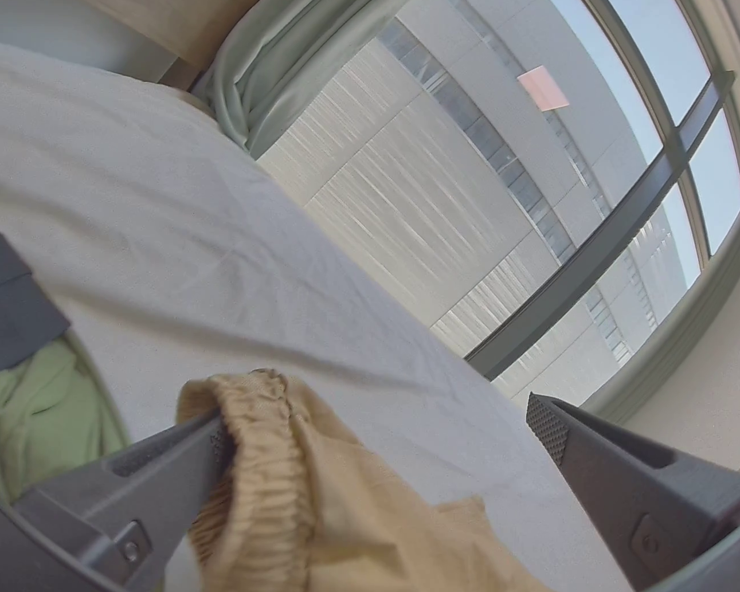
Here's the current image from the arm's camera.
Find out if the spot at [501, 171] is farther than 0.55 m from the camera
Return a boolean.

true

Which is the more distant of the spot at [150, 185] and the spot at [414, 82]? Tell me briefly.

The spot at [414, 82], I'd say.

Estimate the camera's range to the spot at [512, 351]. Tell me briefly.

About 1.277 m.

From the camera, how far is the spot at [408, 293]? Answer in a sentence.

It's about 1.260 m away.

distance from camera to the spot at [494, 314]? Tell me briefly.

Looks like 1.342 m.

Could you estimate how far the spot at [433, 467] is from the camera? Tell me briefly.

Depth: 0.395 m.

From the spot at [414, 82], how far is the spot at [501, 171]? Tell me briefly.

Looks like 0.499 m.

